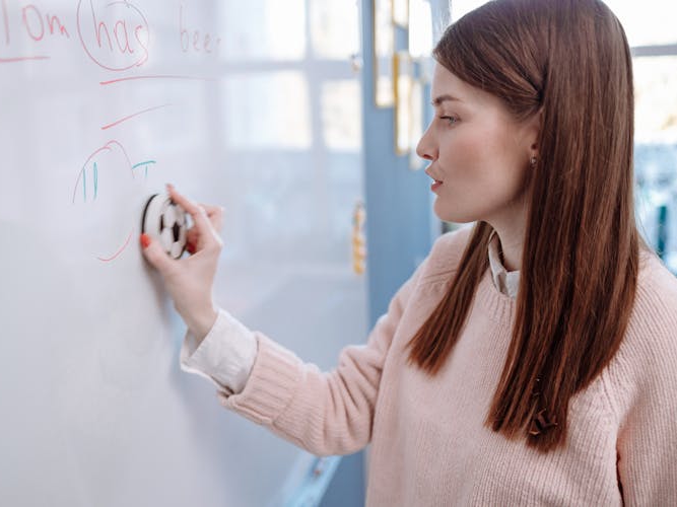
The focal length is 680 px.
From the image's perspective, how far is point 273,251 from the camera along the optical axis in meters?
1.14

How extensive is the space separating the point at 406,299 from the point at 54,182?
64cm

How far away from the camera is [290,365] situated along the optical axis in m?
0.99

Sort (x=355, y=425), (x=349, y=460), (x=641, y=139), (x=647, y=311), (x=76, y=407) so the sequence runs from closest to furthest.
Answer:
1. (x=76, y=407)
2. (x=647, y=311)
3. (x=355, y=425)
4. (x=349, y=460)
5. (x=641, y=139)

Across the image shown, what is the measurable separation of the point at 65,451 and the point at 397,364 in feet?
1.71

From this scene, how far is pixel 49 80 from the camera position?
597 mm

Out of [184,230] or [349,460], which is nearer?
[184,230]

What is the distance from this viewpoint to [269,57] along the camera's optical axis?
1.08 m

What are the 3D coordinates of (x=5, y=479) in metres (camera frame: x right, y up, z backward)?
(-0.28, -0.19, -0.57)

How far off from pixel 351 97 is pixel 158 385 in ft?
3.29

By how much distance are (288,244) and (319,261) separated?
0.70 ft

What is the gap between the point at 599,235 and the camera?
87cm

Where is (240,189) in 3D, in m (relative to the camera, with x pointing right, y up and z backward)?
(-0.15, 0.10, -1.01)

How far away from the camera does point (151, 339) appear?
31.6 inches

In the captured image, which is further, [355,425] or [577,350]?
[355,425]

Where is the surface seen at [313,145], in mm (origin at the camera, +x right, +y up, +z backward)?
(-51, 215, -1348)

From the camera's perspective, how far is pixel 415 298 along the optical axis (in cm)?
107

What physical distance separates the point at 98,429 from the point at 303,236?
0.68 meters

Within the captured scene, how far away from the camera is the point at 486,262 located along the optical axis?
3.37ft

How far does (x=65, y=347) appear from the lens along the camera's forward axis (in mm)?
642

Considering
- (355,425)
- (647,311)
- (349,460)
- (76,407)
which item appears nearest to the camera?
(76,407)

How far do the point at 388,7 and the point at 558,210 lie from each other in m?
1.58
